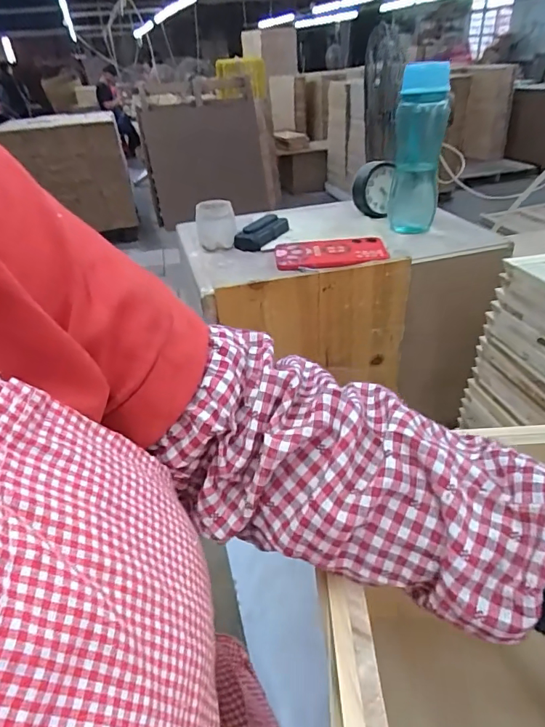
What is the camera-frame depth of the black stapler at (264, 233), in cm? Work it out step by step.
Opposite edges: (237, 249), (283, 217)
Physical span parallel to the image plane ≈ 9.3 cm
Span in the image = sqrt((283 - 237)^2 + (249 - 217)^2) = 56 px
Focal length ≈ 460 px
Depth = focal length * physical span / span in the image = 460 * 9.3 / 56 = 76.4 cm
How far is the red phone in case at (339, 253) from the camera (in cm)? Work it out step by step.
Opposite edges: (275, 259), (387, 249)
Physical span parallel to the image plane ≈ 16.6 cm
Span in the image = sqrt((387 - 275)^2 + (259 - 249)^2) = 112 px
Depth = focal length * physical span / span in the image = 460 * 16.6 / 112 = 68.2 cm
